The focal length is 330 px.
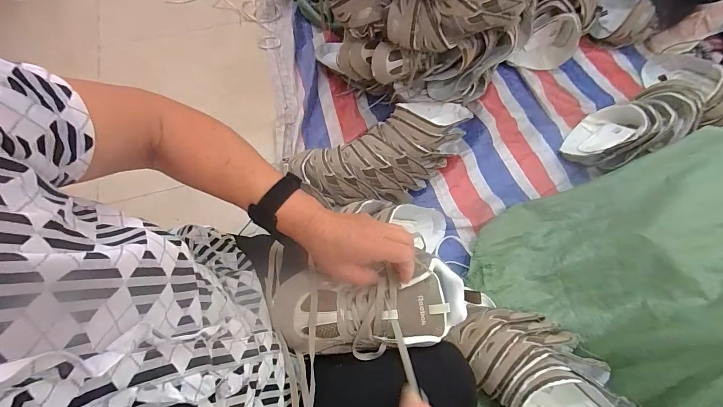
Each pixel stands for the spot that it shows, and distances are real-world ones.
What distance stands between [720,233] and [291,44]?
1.242m

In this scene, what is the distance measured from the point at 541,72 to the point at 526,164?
14.88 inches

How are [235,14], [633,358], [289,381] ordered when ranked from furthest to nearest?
[235,14], [633,358], [289,381]

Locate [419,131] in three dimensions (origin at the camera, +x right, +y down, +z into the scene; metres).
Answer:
(0.144, -0.177, 0.814)

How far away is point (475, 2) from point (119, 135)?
72.6 centimetres

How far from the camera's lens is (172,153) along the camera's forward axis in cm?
32.4

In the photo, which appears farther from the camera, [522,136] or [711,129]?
[522,136]

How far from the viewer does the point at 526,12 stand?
880 mm

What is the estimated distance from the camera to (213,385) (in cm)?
24.4

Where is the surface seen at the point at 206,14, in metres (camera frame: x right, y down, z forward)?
(-0.575, -0.700, 1.227)

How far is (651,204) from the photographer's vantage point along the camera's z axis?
0.723m

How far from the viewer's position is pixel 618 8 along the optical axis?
1.138 metres

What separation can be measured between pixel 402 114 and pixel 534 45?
24.58 inches

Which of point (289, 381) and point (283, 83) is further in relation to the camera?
point (283, 83)

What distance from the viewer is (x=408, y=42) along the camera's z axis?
0.813 metres

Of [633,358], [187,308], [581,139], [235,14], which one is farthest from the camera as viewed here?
[235,14]

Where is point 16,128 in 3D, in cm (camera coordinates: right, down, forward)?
(-21.4, -4.7, 20.5)

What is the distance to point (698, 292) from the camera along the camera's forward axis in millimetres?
648

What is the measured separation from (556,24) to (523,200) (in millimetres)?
631

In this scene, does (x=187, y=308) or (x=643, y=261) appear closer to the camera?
(x=187, y=308)

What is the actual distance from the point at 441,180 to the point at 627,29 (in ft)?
2.768

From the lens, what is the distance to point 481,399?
69.5cm

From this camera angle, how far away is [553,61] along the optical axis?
1115 mm
